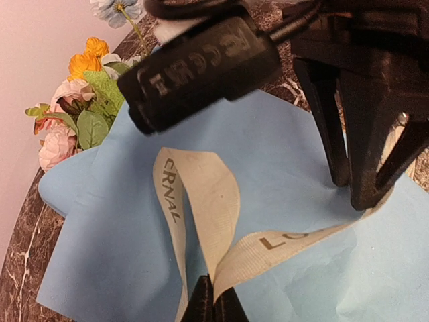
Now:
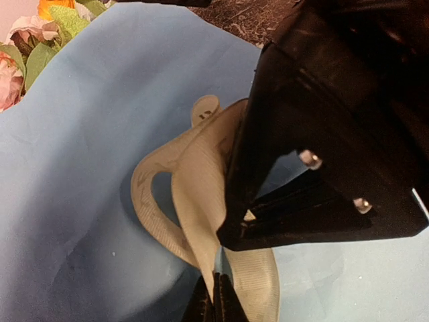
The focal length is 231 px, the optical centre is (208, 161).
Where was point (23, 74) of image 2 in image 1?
[76, 133]
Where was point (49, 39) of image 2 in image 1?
[89, 100]
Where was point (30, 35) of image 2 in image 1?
[73, 99]
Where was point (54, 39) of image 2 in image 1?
[92, 99]
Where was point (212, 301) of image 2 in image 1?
on the gripper
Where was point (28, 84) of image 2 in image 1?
[83, 142]
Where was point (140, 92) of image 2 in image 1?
[170, 141]
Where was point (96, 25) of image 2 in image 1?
hidden
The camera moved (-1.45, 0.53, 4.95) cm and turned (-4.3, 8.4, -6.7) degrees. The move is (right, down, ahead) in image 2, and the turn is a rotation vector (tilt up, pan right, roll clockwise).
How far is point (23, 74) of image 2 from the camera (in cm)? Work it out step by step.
Same point in image 1: (76, 133)
Lens distortion: too large to triangulate
Depth by eye ≈ 11.4 cm
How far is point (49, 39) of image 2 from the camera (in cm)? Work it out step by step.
Same point in image 1: (89, 100)
Lens distortion: too large to triangulate
Depth by eye ≈ 14.7 cm
